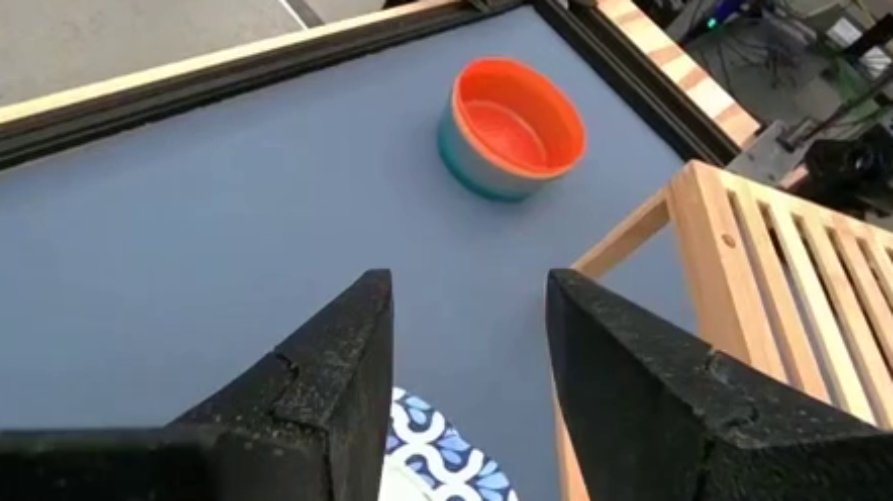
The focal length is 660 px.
- Does the bowl seen at (512, 130) stretch wider than 0.07 meters?
- yes
- please estimate depth for the bowl seen at (512, 130)
(Unit: m)
- Maybe 0.588 meters.
